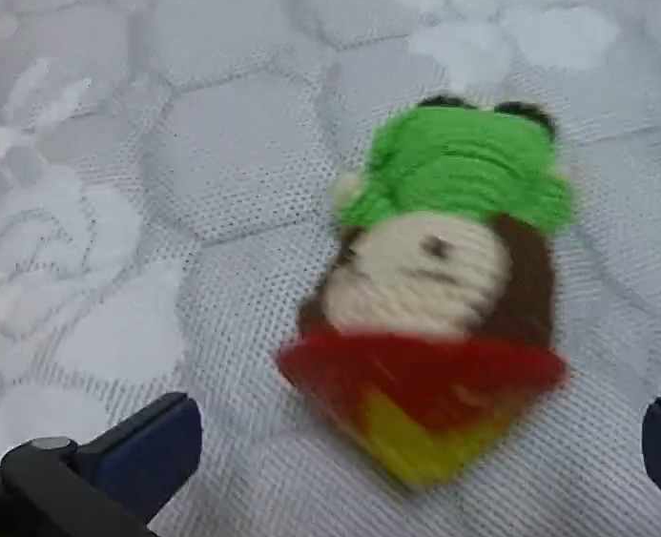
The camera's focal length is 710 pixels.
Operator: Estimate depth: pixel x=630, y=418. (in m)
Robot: around 0.215m
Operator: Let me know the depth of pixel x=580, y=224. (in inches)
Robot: around 9.7in
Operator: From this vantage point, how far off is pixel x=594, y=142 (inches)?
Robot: around 10.3in
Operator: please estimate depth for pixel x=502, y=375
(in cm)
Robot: around 16.3cm
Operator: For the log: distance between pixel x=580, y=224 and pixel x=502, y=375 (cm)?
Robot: around 10.5cm
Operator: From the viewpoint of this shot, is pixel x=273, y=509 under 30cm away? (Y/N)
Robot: Y
